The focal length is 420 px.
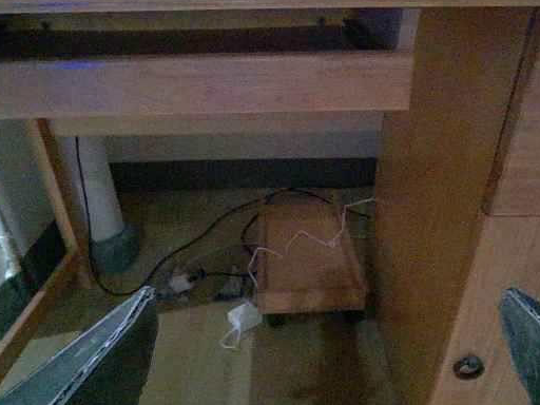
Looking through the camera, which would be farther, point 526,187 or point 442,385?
point 442,385

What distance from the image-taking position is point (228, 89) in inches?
14.18

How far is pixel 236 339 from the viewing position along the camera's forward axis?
3.048 feet

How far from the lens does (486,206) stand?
0.428m

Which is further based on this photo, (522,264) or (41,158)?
(41,158)

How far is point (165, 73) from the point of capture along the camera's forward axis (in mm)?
355

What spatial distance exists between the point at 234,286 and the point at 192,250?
0.694ft

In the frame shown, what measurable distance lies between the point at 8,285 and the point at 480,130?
3.399 ft

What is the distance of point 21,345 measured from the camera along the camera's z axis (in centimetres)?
92.1

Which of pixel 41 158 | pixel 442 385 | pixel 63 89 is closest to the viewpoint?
pixel 63 89

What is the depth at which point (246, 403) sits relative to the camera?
81.4 cm

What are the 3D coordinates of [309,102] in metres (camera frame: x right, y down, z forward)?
(0.035, -0.088, 0.372)

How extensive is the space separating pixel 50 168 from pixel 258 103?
748 millimetres

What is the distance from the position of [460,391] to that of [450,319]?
5.25 inches

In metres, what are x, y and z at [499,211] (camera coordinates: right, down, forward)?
(0.238, 0.009, 0.423)

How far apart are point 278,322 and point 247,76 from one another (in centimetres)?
71.3

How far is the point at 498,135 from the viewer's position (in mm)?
398

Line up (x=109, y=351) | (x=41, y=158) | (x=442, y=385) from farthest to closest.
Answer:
(x=41, y=158)
(x=442, y=385)
(x=109, y=351)

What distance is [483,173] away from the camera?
0.431m

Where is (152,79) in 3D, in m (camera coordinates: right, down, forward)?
(-0.098, -0.103, 0.358)

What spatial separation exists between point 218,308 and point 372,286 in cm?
36.8

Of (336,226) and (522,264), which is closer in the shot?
(522,264)

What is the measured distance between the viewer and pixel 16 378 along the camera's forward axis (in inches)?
34.27
